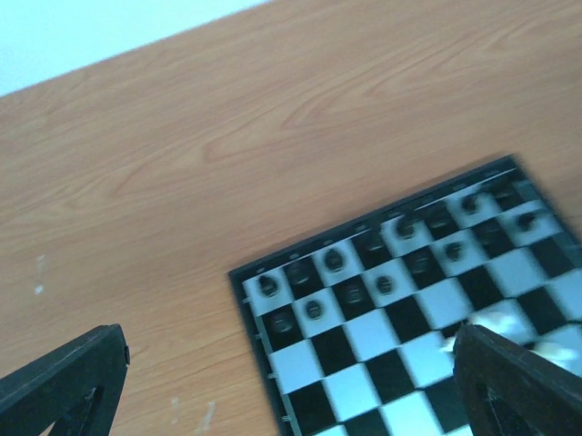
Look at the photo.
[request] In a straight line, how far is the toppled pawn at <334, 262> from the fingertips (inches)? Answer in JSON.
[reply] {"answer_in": 8.2}
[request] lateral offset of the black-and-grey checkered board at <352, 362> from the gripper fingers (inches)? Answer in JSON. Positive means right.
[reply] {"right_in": 1.9}
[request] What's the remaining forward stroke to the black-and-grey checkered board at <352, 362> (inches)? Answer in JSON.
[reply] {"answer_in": 5.1}
